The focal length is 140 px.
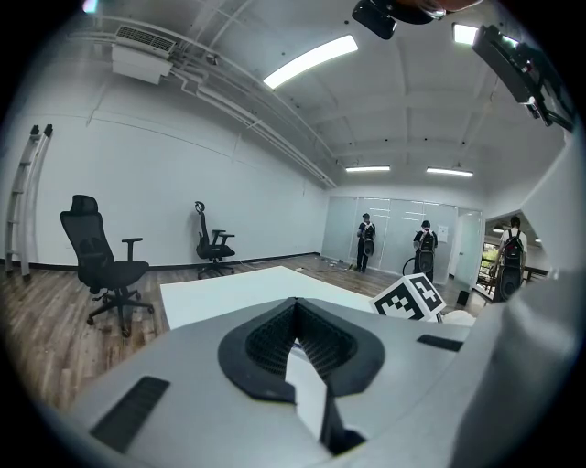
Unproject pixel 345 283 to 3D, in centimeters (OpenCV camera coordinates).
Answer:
(100.3, 99.0, 248.5)

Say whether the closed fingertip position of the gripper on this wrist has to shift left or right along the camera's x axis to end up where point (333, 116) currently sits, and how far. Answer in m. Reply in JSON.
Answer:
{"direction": "right", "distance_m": 0.847}

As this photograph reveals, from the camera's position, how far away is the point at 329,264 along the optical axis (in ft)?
12.341

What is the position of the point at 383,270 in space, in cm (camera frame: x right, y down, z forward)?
(265.4, 111.4, 361.2)

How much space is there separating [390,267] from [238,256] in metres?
4.055

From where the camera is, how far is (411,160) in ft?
10.046

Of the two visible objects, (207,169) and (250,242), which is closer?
(207,169)

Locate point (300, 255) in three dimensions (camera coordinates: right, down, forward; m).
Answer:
(0.227, 0.726, 4.338)

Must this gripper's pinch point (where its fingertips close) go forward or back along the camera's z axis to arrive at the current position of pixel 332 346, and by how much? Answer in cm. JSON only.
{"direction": "back", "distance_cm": 3.9}

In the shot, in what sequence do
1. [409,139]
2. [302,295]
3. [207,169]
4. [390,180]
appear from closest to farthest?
1. [302,295]
2. [207,169]
3. [409,139]
4. [390,180]

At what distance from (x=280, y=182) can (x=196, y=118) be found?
2.198m

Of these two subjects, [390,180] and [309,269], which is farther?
[390,180]

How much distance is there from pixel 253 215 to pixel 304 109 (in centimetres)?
265.3

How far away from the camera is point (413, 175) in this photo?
126.55 inches

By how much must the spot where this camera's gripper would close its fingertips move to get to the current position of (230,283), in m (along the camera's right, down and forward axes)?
(-0.242, 0.137, 0.359)

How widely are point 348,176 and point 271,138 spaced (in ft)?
10.533

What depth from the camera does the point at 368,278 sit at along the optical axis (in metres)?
2.917

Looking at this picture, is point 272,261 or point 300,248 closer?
point 272,261

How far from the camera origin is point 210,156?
1.949 m

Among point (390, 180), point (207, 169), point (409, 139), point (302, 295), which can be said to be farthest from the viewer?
point (390, 180)

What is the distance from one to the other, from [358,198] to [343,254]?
1.922 m

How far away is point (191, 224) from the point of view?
191.4 centimetres

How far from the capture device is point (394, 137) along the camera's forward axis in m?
2.595

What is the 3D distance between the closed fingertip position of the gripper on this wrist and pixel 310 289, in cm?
45.9

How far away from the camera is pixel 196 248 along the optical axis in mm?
2010

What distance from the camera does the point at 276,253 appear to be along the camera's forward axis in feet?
11.416

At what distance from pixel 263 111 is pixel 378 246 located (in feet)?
15.021
